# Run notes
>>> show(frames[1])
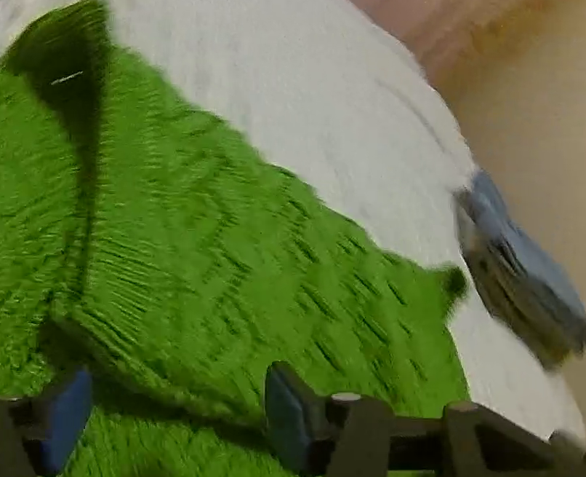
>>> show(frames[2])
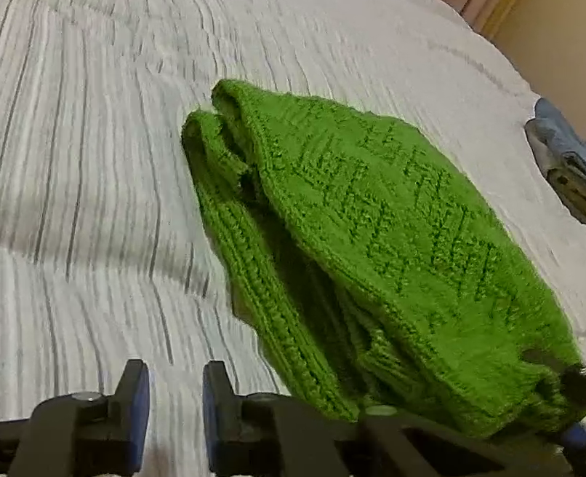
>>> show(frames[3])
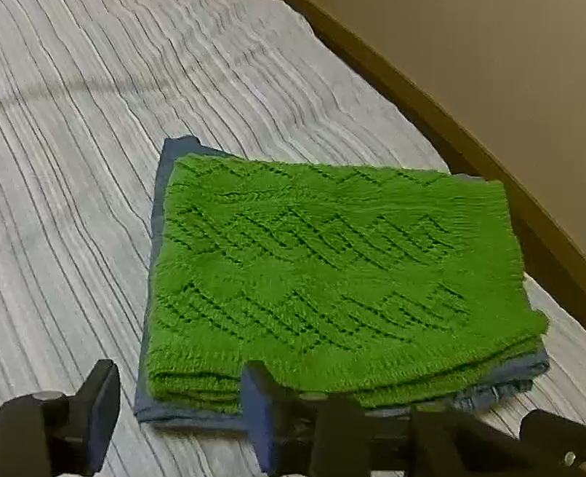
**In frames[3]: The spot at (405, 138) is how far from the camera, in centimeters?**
64.4 cm

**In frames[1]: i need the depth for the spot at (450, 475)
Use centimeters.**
7.7 cm

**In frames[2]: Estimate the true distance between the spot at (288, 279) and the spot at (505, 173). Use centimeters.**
58.1 cm

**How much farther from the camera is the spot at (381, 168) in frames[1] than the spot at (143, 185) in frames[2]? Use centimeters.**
40.0 cm

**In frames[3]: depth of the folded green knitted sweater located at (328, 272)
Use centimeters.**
39.4 cm

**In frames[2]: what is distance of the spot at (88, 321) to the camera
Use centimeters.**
20.5 cm

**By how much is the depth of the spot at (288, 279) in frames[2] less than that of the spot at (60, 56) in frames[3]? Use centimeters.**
31.0 cm

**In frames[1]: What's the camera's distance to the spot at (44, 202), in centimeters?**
20.4 cm

